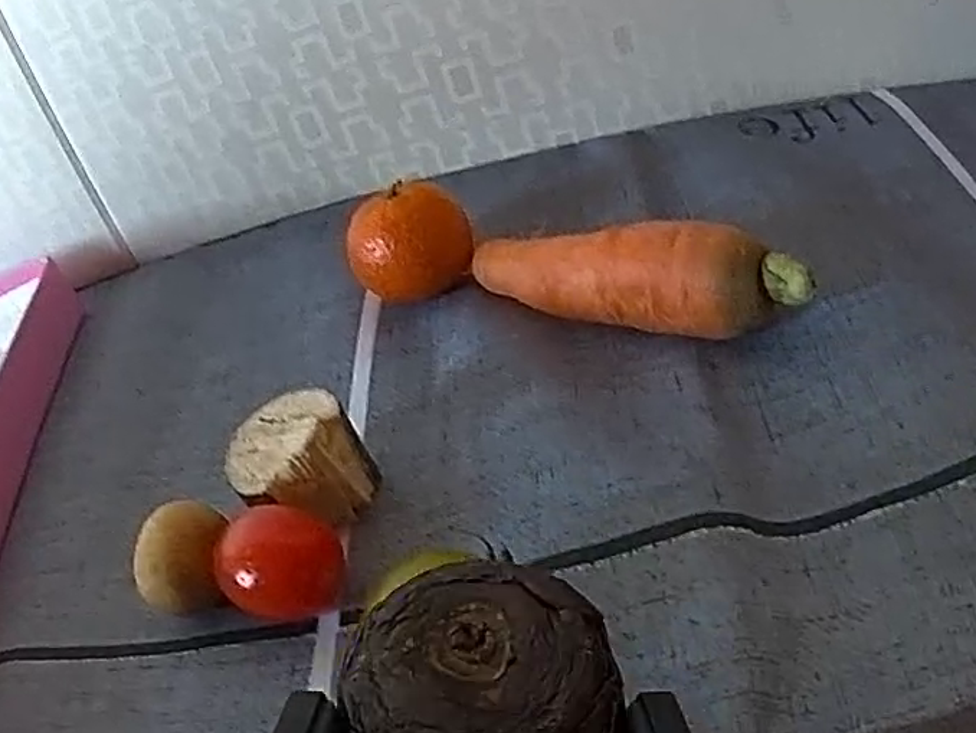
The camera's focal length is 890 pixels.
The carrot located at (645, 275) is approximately 3 cm in width.
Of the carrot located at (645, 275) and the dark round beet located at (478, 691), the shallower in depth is the dark round beet.
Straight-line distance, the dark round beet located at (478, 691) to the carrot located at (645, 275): 13 cm.
